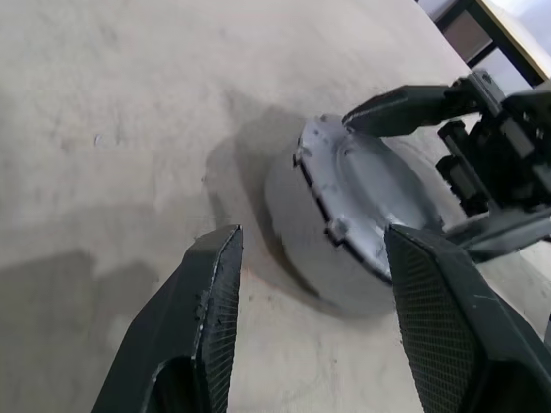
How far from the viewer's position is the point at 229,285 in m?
0.086

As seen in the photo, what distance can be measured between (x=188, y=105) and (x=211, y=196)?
1.92 inches

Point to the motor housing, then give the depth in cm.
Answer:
(296,232), 15.7 cm

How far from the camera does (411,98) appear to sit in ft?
0.599

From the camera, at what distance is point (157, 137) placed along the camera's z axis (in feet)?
0.532

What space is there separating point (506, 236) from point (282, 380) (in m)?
0.101

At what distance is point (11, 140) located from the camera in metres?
0.126

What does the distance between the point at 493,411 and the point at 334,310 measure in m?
0.107

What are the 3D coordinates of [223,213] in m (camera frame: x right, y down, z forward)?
(-0.021, 0.003, 0.160)

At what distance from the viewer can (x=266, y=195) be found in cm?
17.5

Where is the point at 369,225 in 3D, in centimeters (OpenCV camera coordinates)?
(3.5, 0.7, 14.9)

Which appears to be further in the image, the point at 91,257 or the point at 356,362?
the point at 356,362

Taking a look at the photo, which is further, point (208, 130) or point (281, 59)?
point (281, 59)

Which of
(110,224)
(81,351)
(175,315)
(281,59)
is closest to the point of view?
(175,315)

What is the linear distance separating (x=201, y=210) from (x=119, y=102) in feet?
0.183

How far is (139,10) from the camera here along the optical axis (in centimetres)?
19.6

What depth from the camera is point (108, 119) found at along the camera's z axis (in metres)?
0.153

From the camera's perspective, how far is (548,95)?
7.11 inches
